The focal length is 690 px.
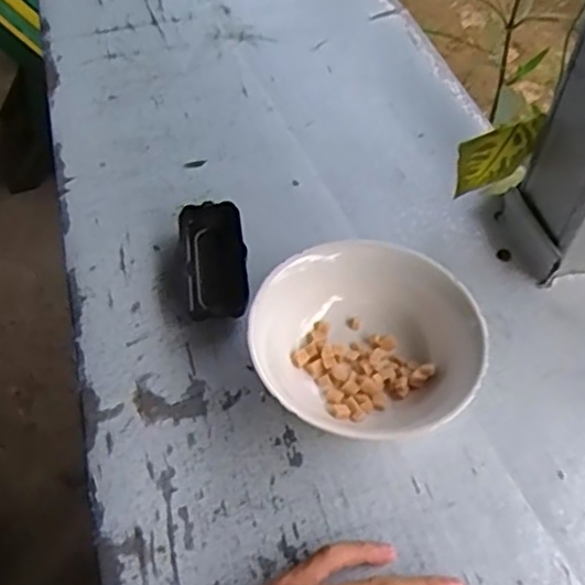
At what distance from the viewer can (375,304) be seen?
1.723 feet

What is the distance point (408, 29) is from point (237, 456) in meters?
0.521

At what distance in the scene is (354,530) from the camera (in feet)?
1.485

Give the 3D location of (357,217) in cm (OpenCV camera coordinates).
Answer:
(5.5, -6.7, 61.7)

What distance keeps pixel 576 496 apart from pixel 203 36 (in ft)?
1.978

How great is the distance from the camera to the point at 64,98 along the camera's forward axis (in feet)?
2.320

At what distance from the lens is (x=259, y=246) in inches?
23.57

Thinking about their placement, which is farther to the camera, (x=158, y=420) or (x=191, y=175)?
(x=191, y=175)

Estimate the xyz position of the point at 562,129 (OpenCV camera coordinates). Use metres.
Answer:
(0.193, -0.119, 0.521)

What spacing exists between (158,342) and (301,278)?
12.2 centimetres

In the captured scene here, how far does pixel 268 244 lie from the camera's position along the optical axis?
0.601 m

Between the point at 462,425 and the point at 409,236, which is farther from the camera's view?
the point at 409,236

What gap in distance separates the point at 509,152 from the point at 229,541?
354 mm

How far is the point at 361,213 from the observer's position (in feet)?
2.031

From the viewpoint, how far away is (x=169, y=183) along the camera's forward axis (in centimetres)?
63.5

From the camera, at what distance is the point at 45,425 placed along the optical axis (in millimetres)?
1285

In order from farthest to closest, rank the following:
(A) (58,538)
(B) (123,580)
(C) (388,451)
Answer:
(A) (58,538), (C) (388,451), (B) (123,580)

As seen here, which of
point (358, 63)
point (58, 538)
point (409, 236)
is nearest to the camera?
point (409, 236)

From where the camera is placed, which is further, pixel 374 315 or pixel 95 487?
pixel 374 315

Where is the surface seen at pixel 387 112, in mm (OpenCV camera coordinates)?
(91, -178, 688)

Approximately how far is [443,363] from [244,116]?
338 mm

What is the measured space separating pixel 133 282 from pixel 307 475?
0.707ft

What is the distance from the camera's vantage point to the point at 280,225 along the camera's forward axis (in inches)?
24.11
